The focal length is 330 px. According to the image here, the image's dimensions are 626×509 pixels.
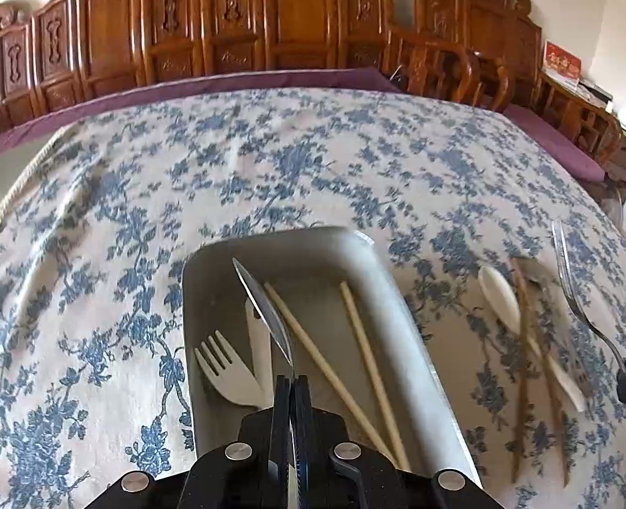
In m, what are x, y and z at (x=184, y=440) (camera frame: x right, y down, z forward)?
(-0.076, 0.110, 0.165)

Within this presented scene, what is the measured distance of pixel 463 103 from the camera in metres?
0.745

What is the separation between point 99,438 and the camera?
155 millimetres

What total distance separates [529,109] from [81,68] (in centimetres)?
190.3

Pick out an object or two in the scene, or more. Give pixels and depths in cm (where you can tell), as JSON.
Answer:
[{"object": "blue floral cloth", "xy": [239, 163], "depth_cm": 37.5}, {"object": "grey tray", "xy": [406, 314], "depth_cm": 17.8}, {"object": "white plastic fork", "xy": [228, 373], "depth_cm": 18.4}, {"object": "metal spoon", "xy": [263, 309]}]

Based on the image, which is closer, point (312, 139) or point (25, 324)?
point (25, 324)

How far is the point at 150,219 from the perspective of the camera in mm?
300

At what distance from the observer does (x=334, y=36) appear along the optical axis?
1.057 m

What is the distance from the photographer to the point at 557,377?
21.0 cm

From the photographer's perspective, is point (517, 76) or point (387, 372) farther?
point (517, 76)

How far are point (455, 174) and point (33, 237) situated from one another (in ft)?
1.729

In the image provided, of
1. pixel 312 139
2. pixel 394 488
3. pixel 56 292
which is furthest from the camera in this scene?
pixel 312 139

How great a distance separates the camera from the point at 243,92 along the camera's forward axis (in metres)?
0.566

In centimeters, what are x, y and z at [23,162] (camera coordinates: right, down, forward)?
(-50.5, -19.1, 40.8)

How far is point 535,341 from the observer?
0.771ft

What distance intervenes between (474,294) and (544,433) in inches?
5.26

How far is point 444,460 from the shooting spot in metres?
0.141

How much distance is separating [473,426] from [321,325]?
13.0cm
